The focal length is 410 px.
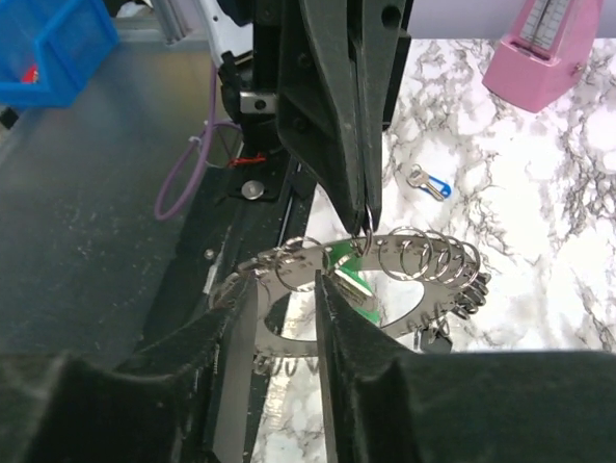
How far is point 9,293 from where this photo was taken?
49.3 centimetres

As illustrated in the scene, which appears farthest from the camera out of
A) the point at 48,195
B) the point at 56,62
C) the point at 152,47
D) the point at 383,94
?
the point at 152,47

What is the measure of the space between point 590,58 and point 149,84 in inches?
27.09

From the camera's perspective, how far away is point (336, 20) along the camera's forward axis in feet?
0.50

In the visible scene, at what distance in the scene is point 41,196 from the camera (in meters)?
0.58

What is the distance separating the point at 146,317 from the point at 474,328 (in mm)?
347

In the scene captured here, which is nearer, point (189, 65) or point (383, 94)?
point (383, 94)

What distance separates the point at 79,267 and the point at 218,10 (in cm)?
34.4

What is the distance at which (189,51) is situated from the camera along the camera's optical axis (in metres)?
0.73

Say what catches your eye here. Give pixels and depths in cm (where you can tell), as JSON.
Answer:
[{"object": "keyring", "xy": [411, 257]}, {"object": "green key", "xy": [348, 271], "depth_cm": 16.6}, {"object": "blue bin", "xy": [41, 30]}, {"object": "blue key", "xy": [431, 184], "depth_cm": 50.0}, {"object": "black key", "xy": [435, 342]}]

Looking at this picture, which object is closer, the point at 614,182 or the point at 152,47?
the point at 614,182

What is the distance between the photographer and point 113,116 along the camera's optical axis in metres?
0.66

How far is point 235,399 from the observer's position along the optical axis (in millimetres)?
95

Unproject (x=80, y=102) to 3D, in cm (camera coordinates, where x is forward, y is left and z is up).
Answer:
(68.9, 39.1, 22.1)

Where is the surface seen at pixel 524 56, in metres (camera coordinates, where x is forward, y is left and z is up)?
(0.511, -0.272, 0.220)

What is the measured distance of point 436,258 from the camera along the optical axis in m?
0.17

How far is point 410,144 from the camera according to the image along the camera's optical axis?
0.54m

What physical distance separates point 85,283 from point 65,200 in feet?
0.50
